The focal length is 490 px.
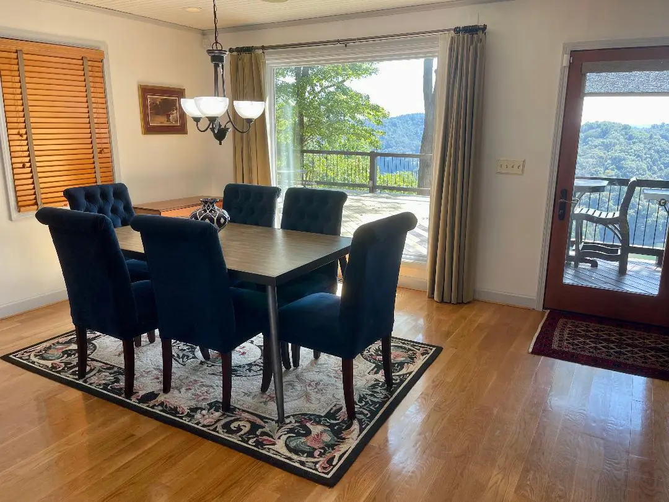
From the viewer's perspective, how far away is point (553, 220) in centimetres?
394

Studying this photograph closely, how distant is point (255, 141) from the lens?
5.06 metres

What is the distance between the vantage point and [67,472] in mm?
2105

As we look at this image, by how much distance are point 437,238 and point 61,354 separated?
2.97m

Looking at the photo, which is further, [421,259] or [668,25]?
[421,259]

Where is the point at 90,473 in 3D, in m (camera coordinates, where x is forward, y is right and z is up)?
(2.10, -1.04, -0.95)

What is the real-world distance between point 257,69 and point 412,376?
342cm

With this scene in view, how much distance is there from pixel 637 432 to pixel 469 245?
2.00 meters

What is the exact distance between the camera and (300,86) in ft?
16.4

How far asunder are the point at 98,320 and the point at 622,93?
378 centimetres

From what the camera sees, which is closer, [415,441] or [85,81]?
[415,441]

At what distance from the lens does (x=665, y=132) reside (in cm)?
347

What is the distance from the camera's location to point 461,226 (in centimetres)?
409

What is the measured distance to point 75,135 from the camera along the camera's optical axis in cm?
412

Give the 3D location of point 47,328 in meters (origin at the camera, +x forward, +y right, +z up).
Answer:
(3.63, -2.11, -0.57)

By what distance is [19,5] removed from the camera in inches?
144

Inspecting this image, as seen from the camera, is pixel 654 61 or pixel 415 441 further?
pixel 654 61

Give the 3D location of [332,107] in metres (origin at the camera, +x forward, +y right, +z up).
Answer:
(4.93, -0.02, 1.43)

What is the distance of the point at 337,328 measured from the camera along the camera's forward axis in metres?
2.38

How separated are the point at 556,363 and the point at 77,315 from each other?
288cm

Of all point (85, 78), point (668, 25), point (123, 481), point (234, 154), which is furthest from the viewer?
point (234, 154)

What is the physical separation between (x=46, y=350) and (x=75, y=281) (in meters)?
0.93

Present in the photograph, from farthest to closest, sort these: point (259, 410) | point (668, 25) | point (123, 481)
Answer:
1. point (668, 25)
2. point (259, 410)
3. point (123, 481)
